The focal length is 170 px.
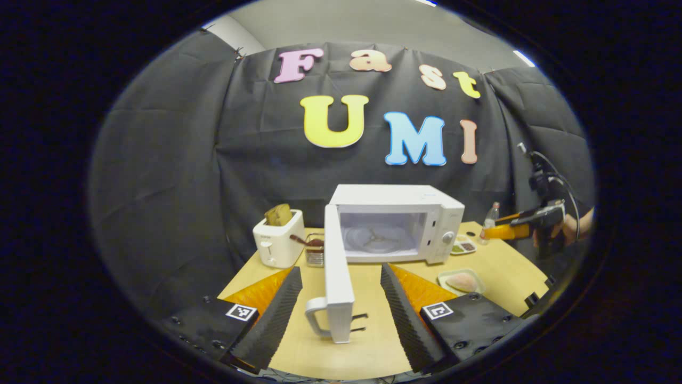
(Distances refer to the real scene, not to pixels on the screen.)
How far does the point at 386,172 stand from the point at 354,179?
173 millimetres

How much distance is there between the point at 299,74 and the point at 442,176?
1096mm

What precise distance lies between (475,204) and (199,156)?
1671mm

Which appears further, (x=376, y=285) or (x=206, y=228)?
(x=206, y=228)

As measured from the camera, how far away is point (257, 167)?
801 millimetres

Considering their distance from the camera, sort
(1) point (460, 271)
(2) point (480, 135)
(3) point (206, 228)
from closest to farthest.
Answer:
(1) point (460, 271)
(3) point (206, 228)
(2) point (480, 135)

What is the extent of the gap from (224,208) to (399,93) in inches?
49.32

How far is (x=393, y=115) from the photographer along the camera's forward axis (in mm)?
794

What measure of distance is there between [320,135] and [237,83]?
689 millimetres

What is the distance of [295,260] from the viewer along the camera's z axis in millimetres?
580

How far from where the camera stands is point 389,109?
795mm

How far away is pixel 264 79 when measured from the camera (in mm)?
707

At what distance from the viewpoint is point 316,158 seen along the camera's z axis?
82.4 centimetres

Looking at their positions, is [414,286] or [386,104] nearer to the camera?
[414,286]

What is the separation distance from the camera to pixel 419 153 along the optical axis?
84.3cm

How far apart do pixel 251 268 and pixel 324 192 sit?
0.537 metres

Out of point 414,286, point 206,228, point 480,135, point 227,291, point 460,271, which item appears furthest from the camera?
point 480,135

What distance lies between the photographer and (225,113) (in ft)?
2.289

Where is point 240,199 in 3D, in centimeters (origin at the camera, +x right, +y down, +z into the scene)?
(-54.9, 2.1, 81.2)

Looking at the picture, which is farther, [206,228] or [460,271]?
[206,228]

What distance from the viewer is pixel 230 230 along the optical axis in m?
0.854

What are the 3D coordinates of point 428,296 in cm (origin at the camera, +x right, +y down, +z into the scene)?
(5.6, 7.4, 8.1)

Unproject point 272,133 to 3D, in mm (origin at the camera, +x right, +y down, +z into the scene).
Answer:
(-358, -364, 774)
